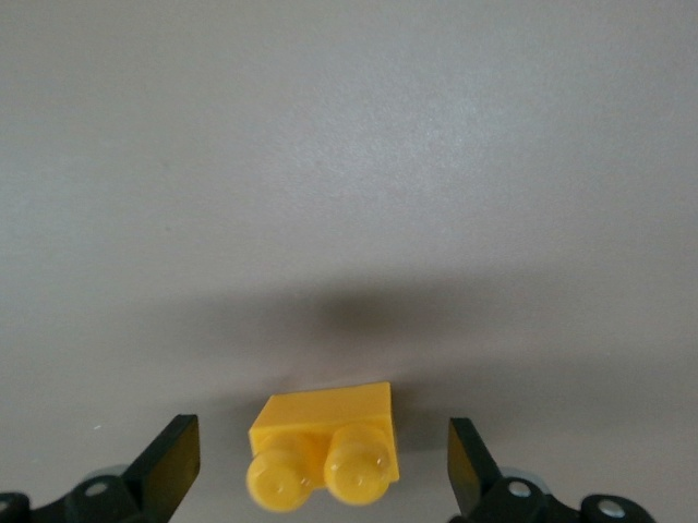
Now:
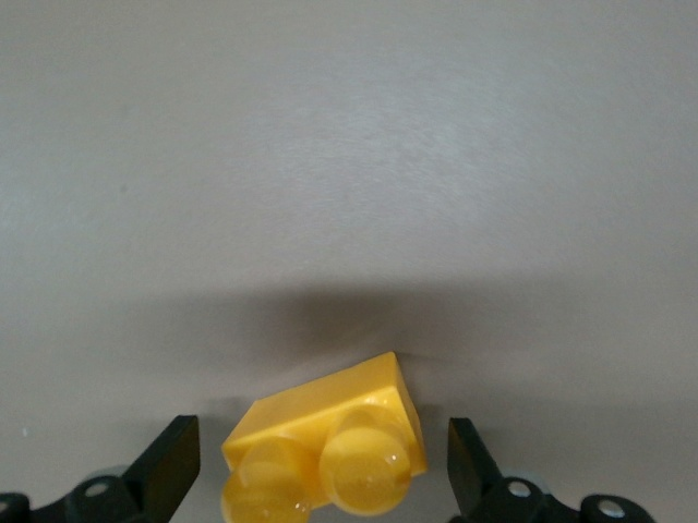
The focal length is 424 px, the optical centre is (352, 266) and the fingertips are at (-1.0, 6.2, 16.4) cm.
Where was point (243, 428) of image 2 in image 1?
[264, 418]
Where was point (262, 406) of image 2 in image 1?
[278, 402]
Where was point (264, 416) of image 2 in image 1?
[280, 412]
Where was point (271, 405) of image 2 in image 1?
[286, 403]
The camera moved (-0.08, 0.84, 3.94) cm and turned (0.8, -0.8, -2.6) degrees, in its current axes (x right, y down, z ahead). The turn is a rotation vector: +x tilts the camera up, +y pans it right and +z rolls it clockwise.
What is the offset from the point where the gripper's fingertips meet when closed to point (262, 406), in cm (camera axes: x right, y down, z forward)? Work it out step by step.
In image 1: (278, 402)
Lens distortion: small
With the camera's turn undone = (278, 402) rotated by (-0.8, 0.8, 2.6) degrees = (278, 405)
Shift in x = 278 - 262 = 16 px
Pixels from centre = 278 - 352 = -74 px
Depth = (focal length * move right - pixels from centre * move ahead) / shift = (424 * (-0.08) - (-74) * 3.94) / 16 = (-33.92 - (-291.56)) / 16 = 257.64 / 16 = 16.1 cm
Right of the camera = (x - centre x) * depth / focal length = (262 - 352) * 16.1 / 424 = -3.4 cm
Down from the camera = (y - centre y) * depth / focal length = (406 - 266) * 16.1 / 424 = 5.3 cm
Offset = (right, down, depth) - fingertips = (-3.4, 5.3, 16.1) - (-1.0, 6.2, 16.4) = (-2.4, -0.9, -0.3) cm
If I closed now, would that point be between the fingertips? maybe
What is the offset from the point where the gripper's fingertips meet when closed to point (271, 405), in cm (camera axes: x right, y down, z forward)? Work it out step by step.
In image 1: (286, 403)
Lens distortion: small
With the camera's turn undone = (286, 403) rotated by (-0.8, 0.8, 2.6) degrees = (285, 406)
Shift in x = 285 - 271 = 14 px
Pixels from centre = 285 - 352 = -67 px
Depth = (focal length * move right - pixels from centre * move ahead) / shift = (424 * (-0.08) - (-67) * 3.94) / 14 = (-33.92 - (-263.98)) / 14 = 230.06 / 14 = 16.4 cm
Right of the camera = (x - centre x) * depth / focal length = (271 - 352) * 16.4 / 424 = -3.1 cm
Down from the camera = (y - centre y) * depth / focal length = (405 - 266) * 16.4 / 424 = 5.4 cm
Offset = (right, down, depth) - fingertips = (-3.1, 5.4, 16.4) - (-1.0, 6.2, 16.4) = (-2.1, -0.8, 0.0) cm
If I closed now, would that point be between the fingertips? maybe
